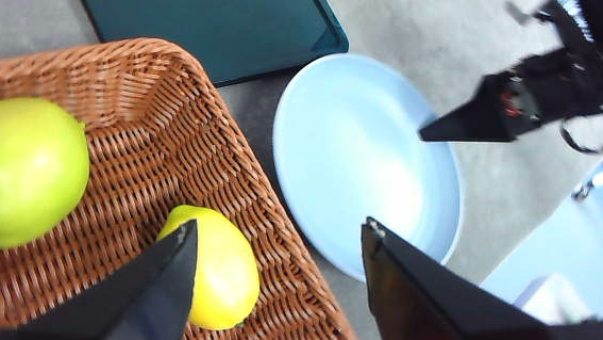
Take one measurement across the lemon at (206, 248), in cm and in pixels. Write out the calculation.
True size ≈ 7.6 cm
Endpoints: (190, 205), (236, 325)
Size in the image = sqrt((236 - 190)^2 + (325 - 205)^2) = 129 px
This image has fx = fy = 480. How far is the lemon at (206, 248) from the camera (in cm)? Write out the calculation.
Distance = focal length * true size / size in the image = 480 * 7.6 / 129 = 28.3 cm
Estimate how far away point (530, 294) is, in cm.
52.7
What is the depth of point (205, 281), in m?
0.28
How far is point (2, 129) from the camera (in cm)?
24.1
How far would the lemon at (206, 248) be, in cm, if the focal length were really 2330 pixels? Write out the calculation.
Distance = focal length * true size / size in the image = 2330 * 7.6 / 129 = 137.3 cm
